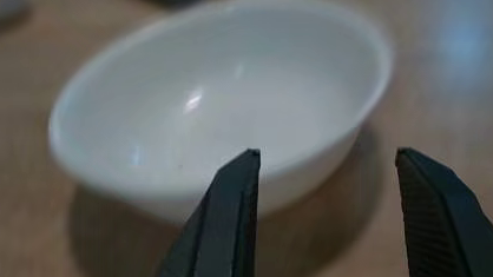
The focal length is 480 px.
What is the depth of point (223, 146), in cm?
24.7
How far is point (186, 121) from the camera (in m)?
0.261
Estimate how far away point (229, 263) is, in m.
0.070
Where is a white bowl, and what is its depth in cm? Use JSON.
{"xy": [221, 81], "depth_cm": 27.6}
